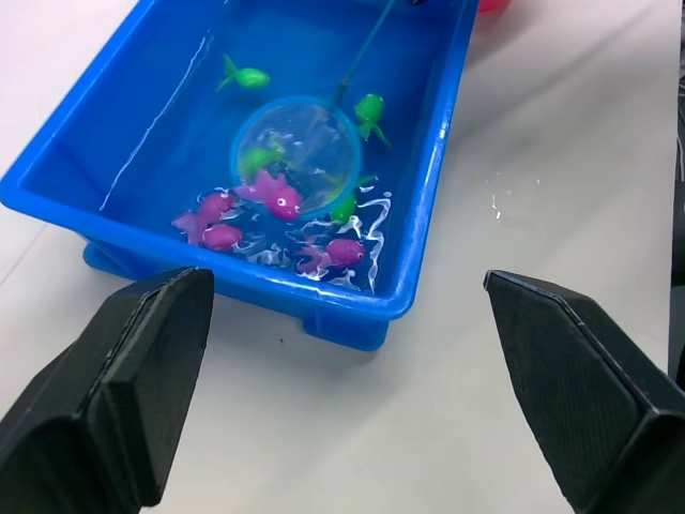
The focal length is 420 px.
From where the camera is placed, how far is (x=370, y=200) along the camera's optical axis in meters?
0.24

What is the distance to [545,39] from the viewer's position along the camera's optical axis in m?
0.35

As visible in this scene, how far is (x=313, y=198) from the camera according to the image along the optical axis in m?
0.23

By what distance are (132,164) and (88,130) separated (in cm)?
3.4

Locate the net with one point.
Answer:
[298,157]

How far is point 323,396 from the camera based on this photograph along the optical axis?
0.22m

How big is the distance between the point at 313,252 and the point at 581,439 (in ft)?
0.56

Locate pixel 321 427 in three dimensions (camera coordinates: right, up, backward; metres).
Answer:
(-0.010, -0.085, -0.213)

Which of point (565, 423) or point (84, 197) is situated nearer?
point (565, 423)

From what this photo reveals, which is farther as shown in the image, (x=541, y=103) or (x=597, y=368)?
(x=541, y=103)

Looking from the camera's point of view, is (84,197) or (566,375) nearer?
(566,375)

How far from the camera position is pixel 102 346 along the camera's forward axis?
0.06 meters

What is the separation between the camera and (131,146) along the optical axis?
0.24 metres

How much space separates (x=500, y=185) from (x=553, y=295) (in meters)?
0.22

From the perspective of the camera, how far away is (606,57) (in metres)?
0.34

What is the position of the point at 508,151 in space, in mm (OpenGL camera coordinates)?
(118, 76, -294)

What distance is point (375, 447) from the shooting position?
20.9 centimetres
